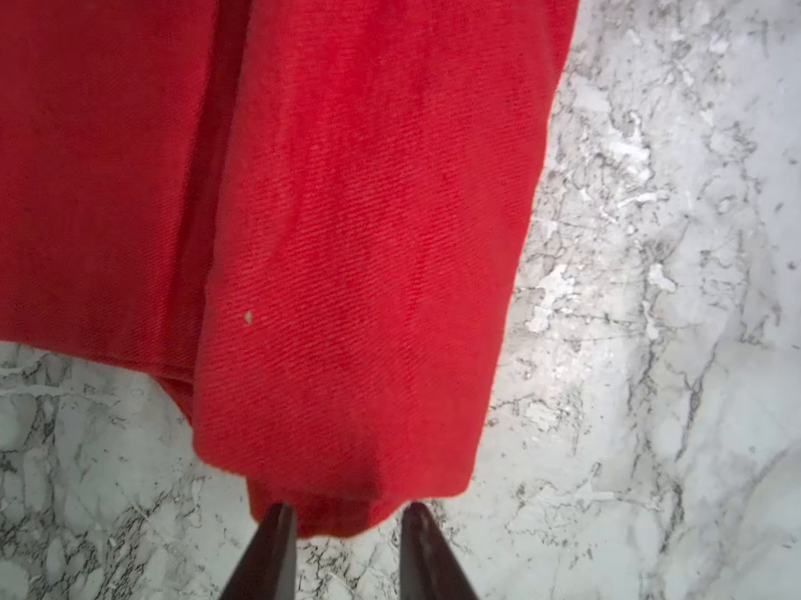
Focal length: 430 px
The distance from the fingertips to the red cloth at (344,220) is 7 cm.
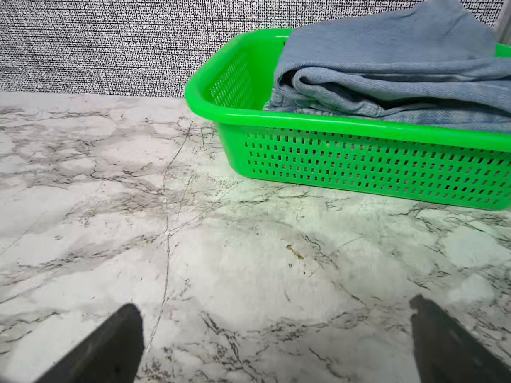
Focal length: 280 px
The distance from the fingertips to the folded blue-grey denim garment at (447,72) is 20 cm.
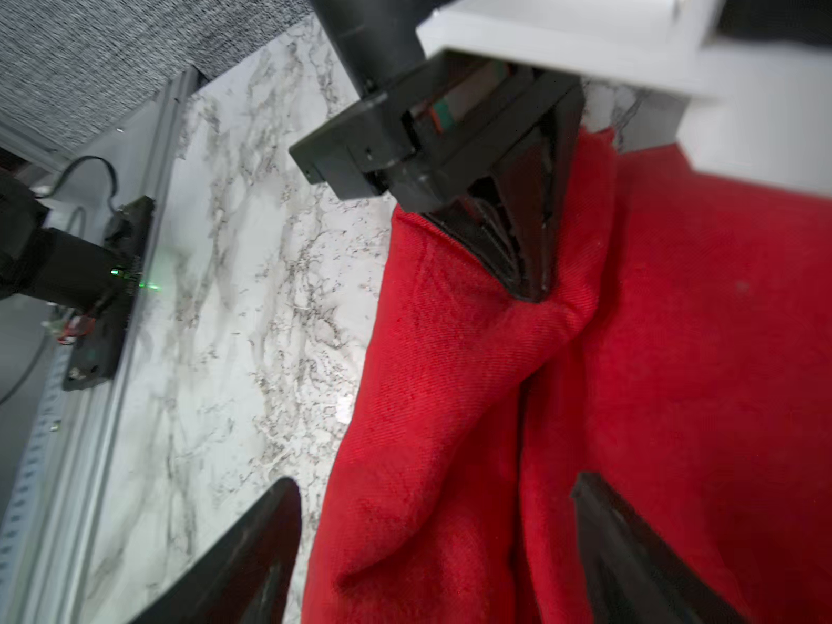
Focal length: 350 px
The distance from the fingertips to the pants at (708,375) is 11 cm.
